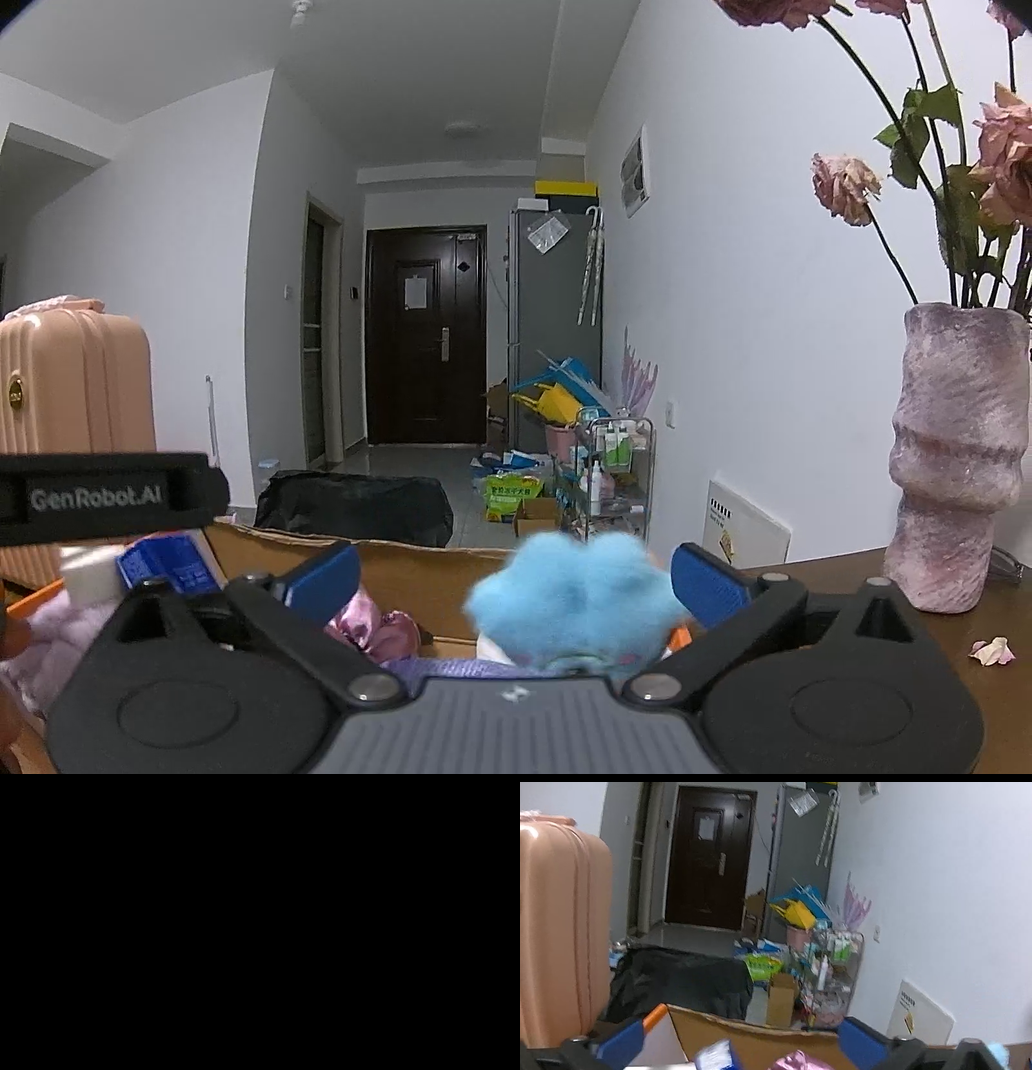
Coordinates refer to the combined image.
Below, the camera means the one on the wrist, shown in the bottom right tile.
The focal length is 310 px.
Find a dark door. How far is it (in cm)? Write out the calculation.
Location: (710, 858)
Edges: (670, 852), (749, 861)
Size in pixels = √((749 - 670)² + (861 - 852)²) = 80 px
Real size ≈ 114.5 cm
Distance from the camera = focal length × real size / size in pixels = 310 × 114.5 / 80 = 443.7 cm
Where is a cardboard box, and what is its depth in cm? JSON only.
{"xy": [777, 1039], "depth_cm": 27.9}
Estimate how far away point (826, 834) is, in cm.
258.1
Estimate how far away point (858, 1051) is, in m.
0.118
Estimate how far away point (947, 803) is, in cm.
92.5
